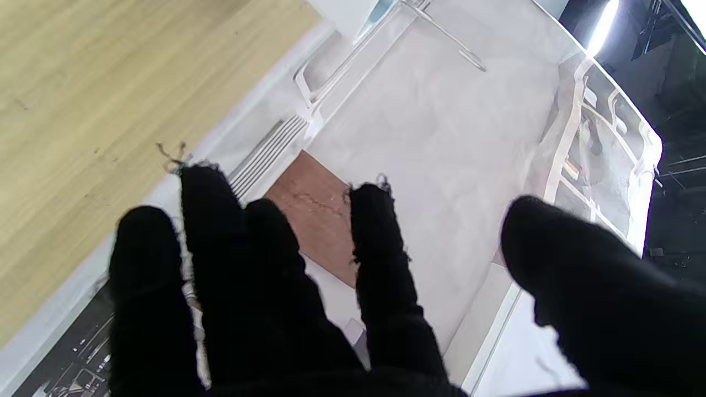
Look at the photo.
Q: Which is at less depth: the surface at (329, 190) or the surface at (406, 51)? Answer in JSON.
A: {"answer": "surface at (329, 190)"}
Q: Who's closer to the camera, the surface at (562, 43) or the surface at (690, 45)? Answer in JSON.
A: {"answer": "surface at (562, 43)"}
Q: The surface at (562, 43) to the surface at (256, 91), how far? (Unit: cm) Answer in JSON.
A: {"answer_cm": 101.8}
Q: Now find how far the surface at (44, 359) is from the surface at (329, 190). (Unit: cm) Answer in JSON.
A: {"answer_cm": 52.5}
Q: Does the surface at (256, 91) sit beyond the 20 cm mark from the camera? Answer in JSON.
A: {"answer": true}
